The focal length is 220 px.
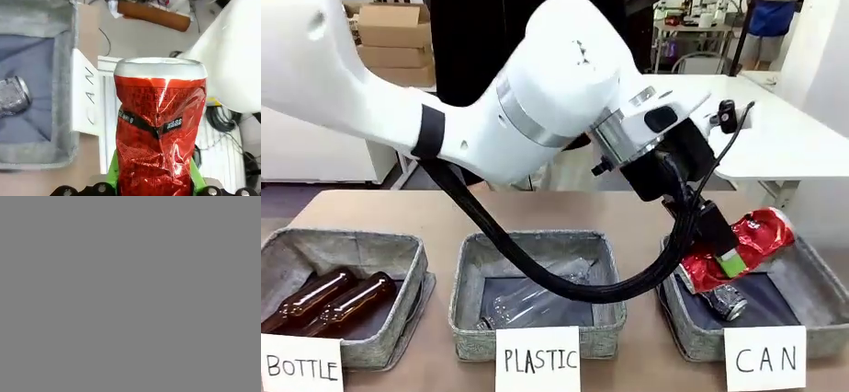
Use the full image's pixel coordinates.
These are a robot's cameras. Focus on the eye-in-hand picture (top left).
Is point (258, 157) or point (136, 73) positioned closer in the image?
point (136, 73)

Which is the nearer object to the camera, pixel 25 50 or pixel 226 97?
pixel 226 97

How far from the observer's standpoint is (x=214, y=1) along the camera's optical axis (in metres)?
2.182

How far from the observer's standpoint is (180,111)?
0.347 ft

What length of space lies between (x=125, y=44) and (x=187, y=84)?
1521 millimetres

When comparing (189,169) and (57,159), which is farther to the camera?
(57,159)

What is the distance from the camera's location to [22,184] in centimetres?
31.8

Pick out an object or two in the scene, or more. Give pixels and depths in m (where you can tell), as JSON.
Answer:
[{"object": "red can", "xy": [158, 155], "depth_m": 0.107}, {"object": "basket", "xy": [66, 70]}]

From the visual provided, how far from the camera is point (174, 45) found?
5.737 feet

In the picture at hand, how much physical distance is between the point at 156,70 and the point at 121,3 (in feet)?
5.588

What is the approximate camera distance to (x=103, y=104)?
56.6 centimetres

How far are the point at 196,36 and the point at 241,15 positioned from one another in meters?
1.713

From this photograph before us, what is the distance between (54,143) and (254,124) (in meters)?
0.672

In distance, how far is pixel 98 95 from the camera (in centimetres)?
38.9

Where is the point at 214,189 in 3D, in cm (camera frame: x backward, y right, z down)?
(-10.1, 4.3, 4.6)

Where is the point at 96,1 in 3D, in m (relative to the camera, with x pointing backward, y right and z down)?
(-1.598, -0.267, -0.754)

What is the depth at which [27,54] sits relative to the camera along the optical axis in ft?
1.257

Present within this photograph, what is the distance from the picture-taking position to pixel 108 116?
561 mm
